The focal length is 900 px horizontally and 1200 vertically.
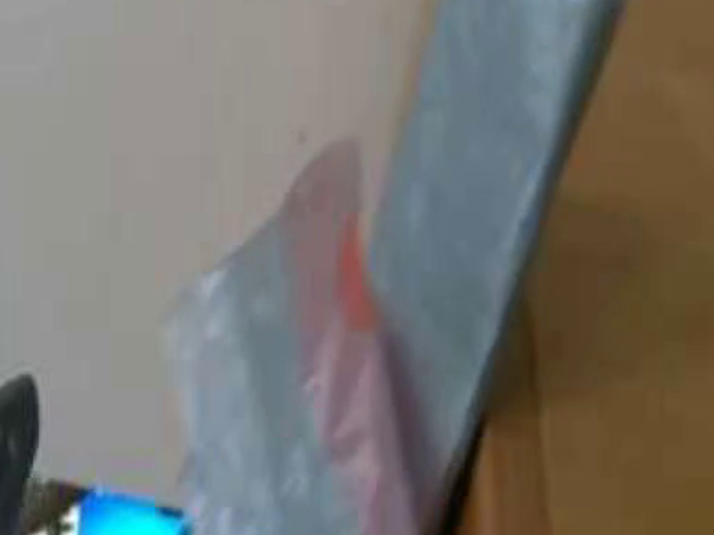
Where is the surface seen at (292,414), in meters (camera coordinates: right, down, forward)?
(-0.016, 0.027, 0.223)

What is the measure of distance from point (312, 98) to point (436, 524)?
0.323 m

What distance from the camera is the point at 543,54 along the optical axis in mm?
176

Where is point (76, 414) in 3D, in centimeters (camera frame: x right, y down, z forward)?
(-19.9, 7.8, 63.6)

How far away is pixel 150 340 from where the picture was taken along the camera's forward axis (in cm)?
59.5

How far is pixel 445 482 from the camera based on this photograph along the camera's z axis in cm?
20.1

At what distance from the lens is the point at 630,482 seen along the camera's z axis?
0.650 feet

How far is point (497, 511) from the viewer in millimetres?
186

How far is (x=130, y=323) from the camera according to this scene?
1.947ft

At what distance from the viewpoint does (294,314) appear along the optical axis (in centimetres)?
22.9

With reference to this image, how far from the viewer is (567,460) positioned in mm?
199

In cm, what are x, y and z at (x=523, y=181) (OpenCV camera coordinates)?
(3.3, -1.3, 18.0)

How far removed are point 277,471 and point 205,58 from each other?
0.309 metres

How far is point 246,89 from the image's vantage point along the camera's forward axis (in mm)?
506
